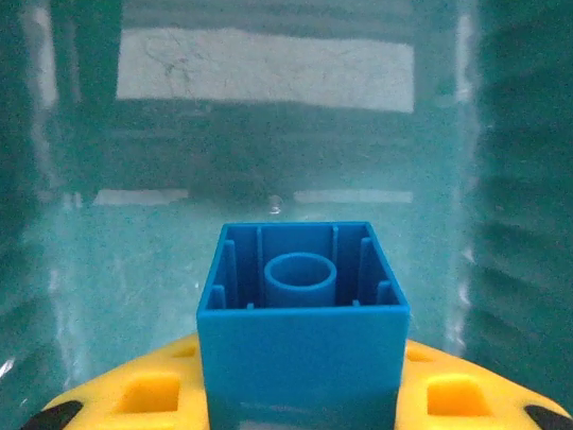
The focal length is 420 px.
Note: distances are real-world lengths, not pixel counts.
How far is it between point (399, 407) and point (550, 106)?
0.313 ft

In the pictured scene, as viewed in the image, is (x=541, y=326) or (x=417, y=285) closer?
(x=541, y=326)

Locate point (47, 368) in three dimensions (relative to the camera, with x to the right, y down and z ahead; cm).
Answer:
(-7.0, 4.5, 12.4)

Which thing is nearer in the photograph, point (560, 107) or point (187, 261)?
point (560, 107)

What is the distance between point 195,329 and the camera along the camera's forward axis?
0.14 metres

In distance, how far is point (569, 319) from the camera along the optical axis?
0.368ft

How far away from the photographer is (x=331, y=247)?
8.7cm

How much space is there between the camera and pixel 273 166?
132 millimetres

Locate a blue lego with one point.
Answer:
(304, 308)

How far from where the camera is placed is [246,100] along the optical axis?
0.418 feet

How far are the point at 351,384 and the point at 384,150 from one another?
8.7cm

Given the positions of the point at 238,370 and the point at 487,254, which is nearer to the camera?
the point at 238,370

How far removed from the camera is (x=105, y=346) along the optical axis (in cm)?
13.5

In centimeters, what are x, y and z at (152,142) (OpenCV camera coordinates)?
(-4.0, -2.2, 12.6)

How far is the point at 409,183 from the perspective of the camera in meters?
0.14

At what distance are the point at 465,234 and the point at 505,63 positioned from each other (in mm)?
57

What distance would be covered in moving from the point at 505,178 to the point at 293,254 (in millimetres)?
87

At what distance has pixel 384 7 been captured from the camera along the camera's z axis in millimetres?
127
